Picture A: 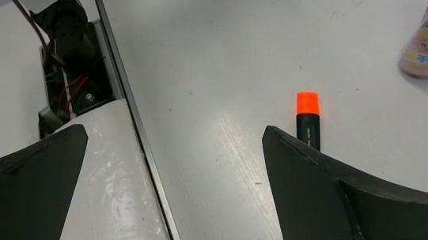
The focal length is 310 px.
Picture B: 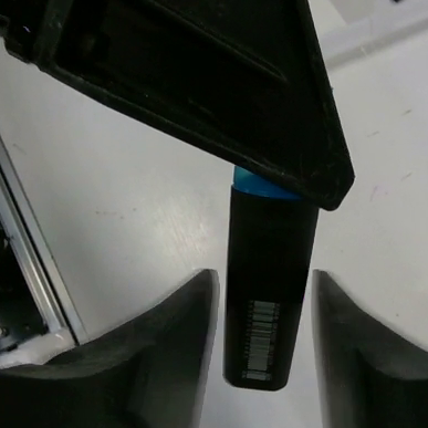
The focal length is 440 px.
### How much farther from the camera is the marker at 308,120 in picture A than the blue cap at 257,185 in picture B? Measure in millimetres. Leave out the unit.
241

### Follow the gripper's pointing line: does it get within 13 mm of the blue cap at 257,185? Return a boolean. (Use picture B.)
false

